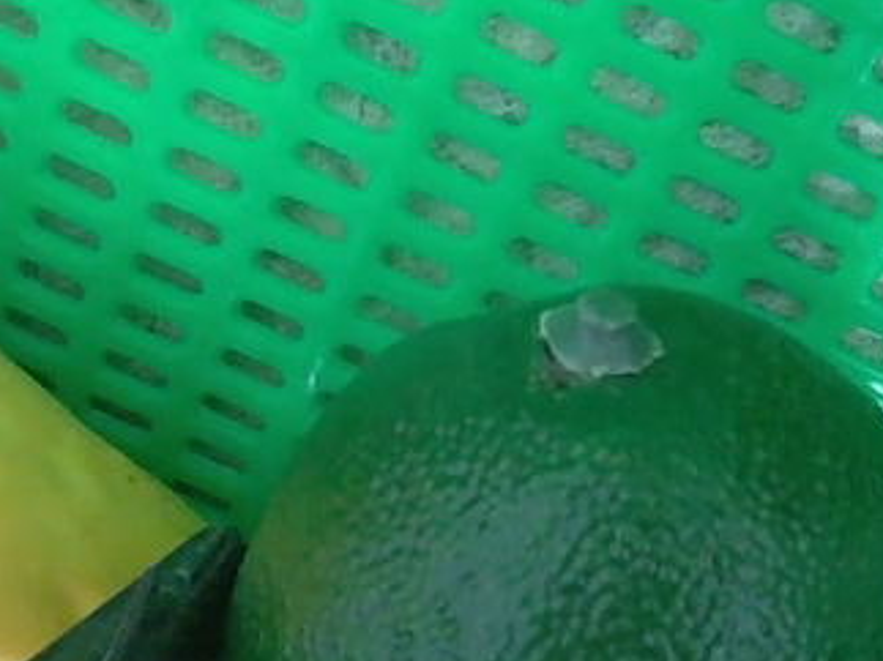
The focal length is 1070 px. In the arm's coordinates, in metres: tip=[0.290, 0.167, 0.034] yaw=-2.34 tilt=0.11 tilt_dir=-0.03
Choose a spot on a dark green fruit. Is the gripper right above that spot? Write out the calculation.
Dark green fruit: pixel (600, 574)
Where the gripper would land: (623, 349)
Gap right in the image ≈ 0.002 m
Gap up in the image ≈ 0.021 m, after correcting for the viewing angle (in raw pixels, the point is below the landing spot)
Image right, in the arm's axes = (cos(yaw), sin(yaw)) = (cos(-2.34), sin(-2.34)) = (-0.696, -0.718)
Image up, in the arm's axes = (-sin(yaw), cos(yaw)) = (0.718, -0.696)
Move = gap right × image right + gap up × image up = 0.002 × (-0.696, -0.718) + 0.021 × (0.718, -0.696) = (0.014, -0.016) m
Target = tip + move = (0.290, 0.167) + (0.014, -0.016) = (0.304, 0.151) m
Length of the move = √(0.014² + (-0.016)²) = 0.021 m
Lined up (within 0.02 m)? 0.021 ≥ 0.02, so no
